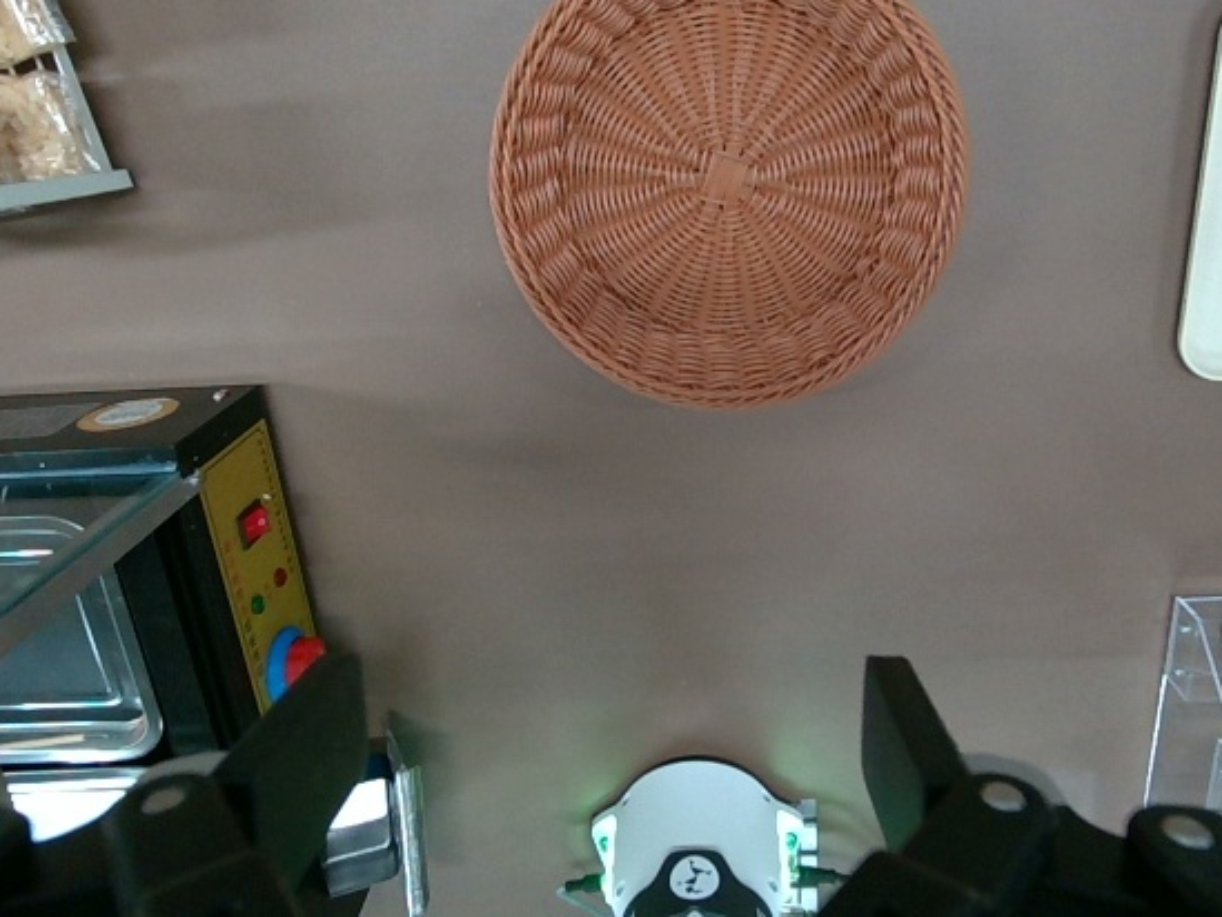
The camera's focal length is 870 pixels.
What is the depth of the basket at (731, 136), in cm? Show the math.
True span: about 28.7 cm
Edge pixels: (493, 163), (964, 163)
Span in the image = 964 - 493 = 471 px
Depth = focal length * true span / span in the image = 870 * 28.7 / 471 = 53.0 cm
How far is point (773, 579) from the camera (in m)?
0.690
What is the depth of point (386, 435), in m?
0.653
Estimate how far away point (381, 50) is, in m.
0.560
